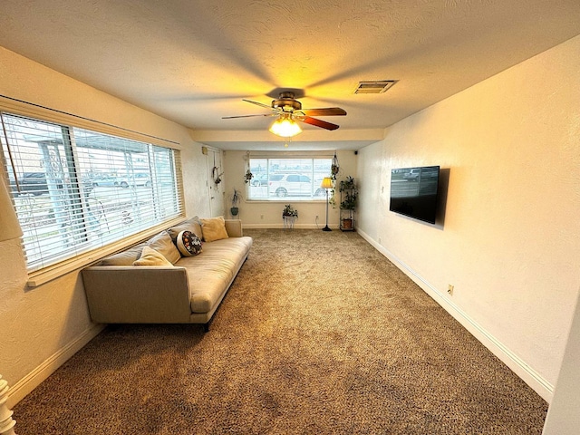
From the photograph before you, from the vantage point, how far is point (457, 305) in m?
2.40

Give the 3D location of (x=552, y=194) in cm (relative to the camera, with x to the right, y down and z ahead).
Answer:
(165, -15, 150)

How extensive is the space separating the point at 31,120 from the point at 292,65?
6.40 ft

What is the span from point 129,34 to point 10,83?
37.2 inches

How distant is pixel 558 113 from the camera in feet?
4.84

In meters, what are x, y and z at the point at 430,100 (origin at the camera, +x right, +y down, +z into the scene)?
(1.52, -1.27, 2.58)

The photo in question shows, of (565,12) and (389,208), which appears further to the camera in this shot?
(389,208)

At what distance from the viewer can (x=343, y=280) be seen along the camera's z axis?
328 centimetres

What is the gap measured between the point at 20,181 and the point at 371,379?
2.82 metres

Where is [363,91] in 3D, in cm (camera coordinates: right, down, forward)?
(70, -121, 227)

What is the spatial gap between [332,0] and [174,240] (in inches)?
117

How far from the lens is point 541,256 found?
1.57 m

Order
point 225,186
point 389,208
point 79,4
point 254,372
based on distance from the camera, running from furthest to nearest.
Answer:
point 225,186 → point 389,208 → point 254,372 → point 79,4

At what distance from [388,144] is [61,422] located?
4.75 metres

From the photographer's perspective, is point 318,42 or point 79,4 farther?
point 318,42

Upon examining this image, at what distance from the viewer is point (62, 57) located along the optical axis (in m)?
1.61

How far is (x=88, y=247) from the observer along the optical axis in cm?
221

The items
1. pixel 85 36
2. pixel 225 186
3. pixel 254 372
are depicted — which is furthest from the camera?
pixel 225 186

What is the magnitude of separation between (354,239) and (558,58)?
417 centimetres

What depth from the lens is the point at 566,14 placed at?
3.87ft

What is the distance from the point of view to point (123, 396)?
1572mm

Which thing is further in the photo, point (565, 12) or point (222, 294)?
point (222, 294)

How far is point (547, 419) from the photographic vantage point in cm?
101
